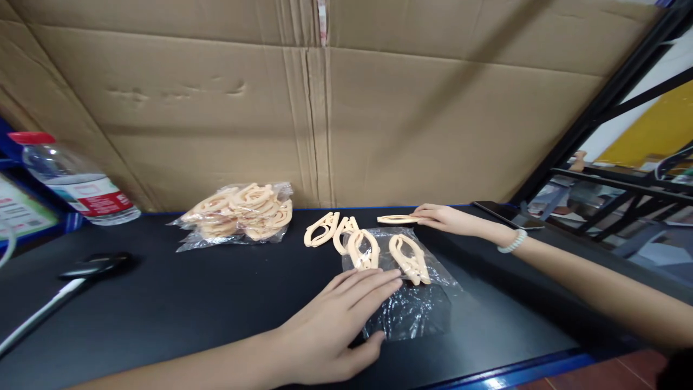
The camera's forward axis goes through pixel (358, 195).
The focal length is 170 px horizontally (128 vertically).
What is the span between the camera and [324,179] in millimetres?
432

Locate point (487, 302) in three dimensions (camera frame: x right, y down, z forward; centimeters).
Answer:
(18.6, 20.6, 24.9)

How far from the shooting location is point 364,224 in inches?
16.20

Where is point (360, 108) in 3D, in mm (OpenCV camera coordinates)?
(4, -223, 335)

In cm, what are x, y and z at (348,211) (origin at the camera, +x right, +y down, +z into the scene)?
(-2.6, 5.9, 43.9)

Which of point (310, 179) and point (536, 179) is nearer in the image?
point (310, 179)

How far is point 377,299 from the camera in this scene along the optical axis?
0.19m

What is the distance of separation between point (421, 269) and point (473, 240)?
0.604ft

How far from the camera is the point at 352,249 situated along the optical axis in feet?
1.04

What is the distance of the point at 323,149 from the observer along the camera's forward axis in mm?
389

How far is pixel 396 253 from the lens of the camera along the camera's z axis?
0.32 metres

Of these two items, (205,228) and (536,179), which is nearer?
(205,228)

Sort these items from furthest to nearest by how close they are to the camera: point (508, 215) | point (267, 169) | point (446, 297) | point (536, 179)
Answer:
point (508, 215) > point (536, 179) > point (267, 169) > point (446, 297)

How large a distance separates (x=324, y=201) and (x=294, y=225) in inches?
4.76

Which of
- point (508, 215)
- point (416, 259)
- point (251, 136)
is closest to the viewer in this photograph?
point (416, 259)

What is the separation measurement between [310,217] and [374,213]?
6.22 inches

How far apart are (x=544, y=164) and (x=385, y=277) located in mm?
618

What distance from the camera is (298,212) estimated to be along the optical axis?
0.44m

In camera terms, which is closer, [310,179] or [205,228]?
[205,228]

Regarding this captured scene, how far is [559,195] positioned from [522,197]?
1.79 metres

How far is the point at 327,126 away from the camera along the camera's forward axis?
35.6 centimetres

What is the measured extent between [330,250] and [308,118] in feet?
1.16

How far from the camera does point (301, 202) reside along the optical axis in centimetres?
47.5
